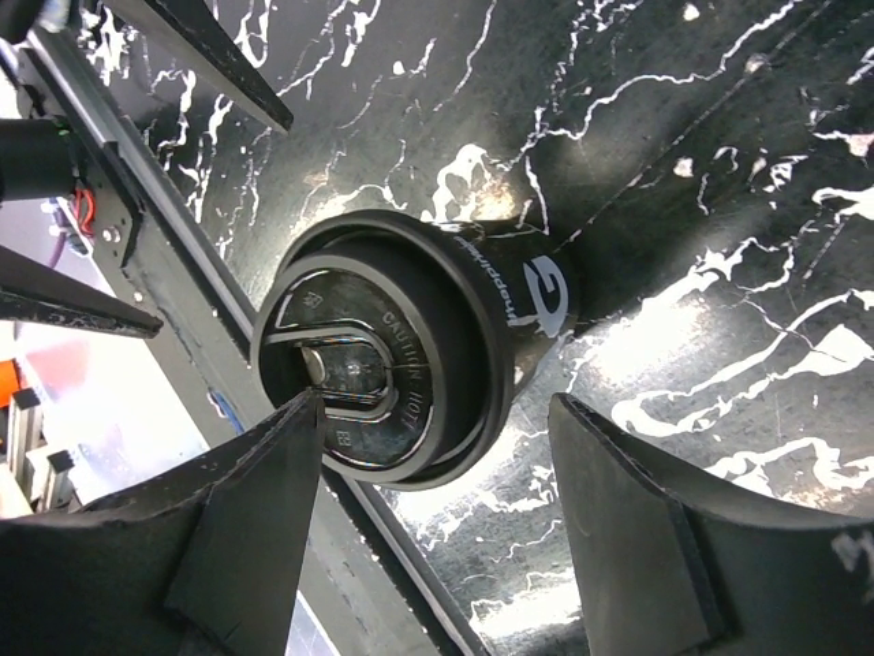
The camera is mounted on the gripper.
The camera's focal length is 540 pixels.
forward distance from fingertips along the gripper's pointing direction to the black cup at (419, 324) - 1.0 cm
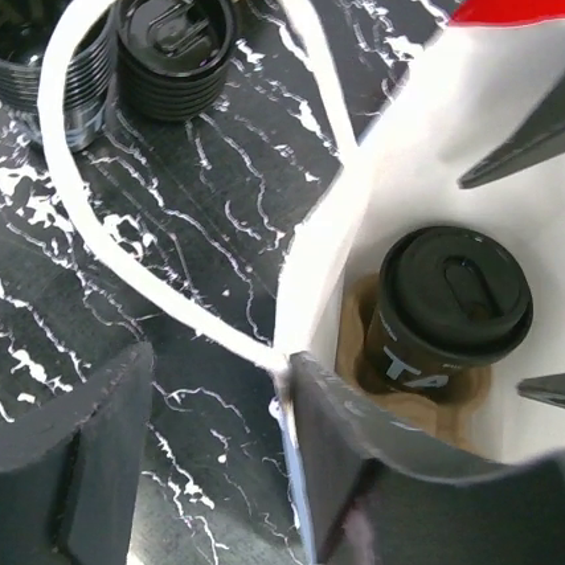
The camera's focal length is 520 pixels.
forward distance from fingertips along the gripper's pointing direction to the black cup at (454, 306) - 9.4 cm
